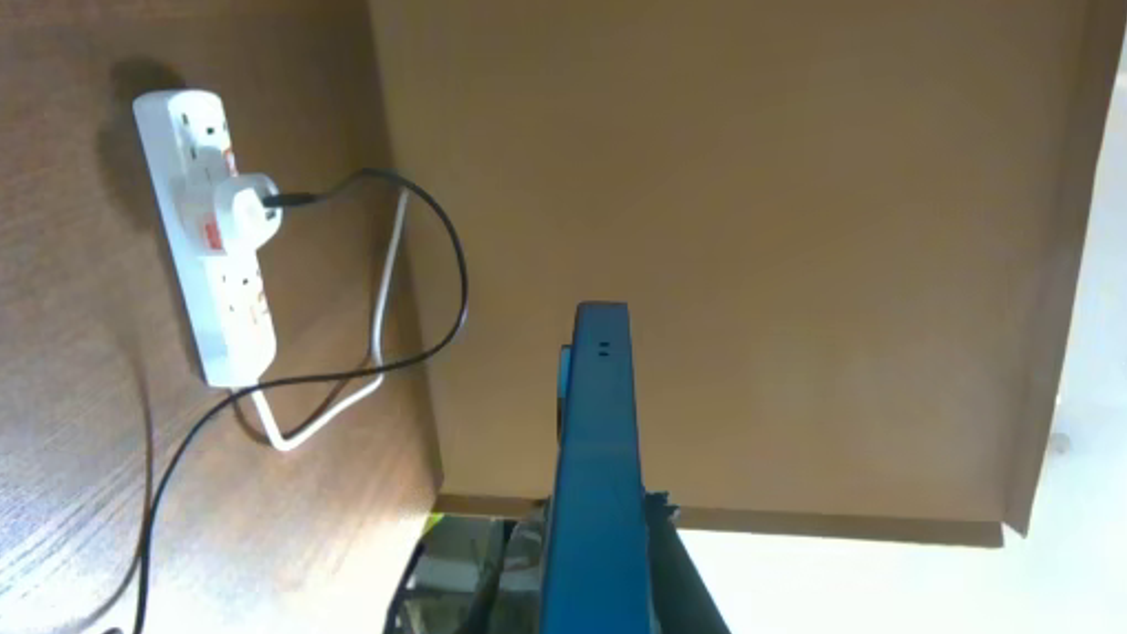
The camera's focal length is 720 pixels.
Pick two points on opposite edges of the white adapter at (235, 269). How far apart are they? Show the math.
Physical size: about 20.4 cm
Edge pixels: (190, 92), (262, 372)
Apparent size = sqrt((262 - 190)^2 + (372 - 92)^2) = 289 px
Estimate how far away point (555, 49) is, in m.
0.792
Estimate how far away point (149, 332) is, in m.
0.456
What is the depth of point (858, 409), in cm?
89.9
